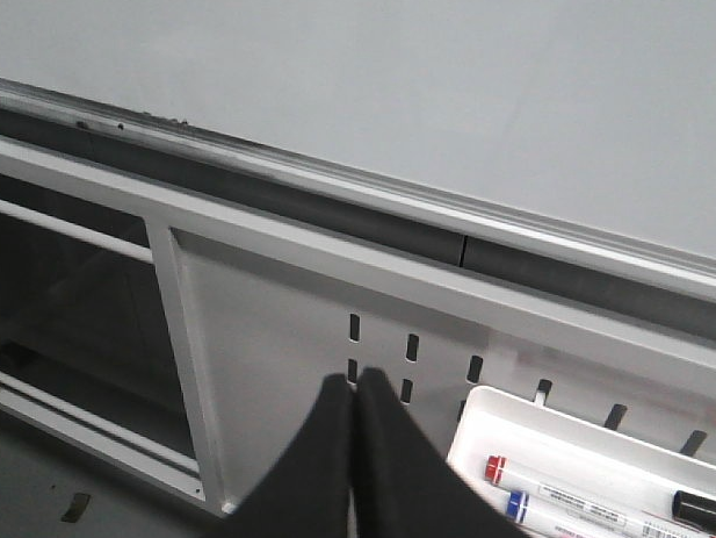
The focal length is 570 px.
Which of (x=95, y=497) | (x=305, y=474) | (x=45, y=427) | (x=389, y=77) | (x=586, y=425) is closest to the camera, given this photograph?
(x=305, y=474)

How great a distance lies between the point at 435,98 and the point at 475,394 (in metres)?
0.186

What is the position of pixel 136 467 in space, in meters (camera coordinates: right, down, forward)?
(-0.245, 0.219, 0.636)

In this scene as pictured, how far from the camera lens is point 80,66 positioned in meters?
0.328

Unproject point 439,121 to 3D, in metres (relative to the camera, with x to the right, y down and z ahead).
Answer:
(0.037, -0.068, 0.261)

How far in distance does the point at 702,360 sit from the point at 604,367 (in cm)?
4.8

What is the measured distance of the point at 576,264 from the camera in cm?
27.3

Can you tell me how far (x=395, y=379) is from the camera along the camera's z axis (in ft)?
1.274

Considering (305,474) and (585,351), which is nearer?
(305,474)

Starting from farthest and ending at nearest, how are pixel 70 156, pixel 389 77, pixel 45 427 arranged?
pixel 45 427, pixel 70 156, pixel 389 77

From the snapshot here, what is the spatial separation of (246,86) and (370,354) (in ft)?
0.620

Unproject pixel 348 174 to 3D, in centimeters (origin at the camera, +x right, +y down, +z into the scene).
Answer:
(-0.5, -4.9, 29.7)

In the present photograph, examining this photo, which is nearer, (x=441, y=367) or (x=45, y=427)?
(x=441, y=367)

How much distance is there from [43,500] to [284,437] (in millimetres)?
781

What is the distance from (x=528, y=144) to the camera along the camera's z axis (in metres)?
0.251

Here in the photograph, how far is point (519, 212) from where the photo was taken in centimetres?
27.1

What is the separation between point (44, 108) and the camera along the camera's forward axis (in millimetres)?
354

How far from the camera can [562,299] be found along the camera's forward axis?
0.297 m

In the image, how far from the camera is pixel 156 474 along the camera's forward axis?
2.059ft

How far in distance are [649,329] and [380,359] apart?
6.51 inches

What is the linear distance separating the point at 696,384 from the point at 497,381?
10.7 cm

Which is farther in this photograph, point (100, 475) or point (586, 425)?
point (100, 475)

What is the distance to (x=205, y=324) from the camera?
43.3 centimetres
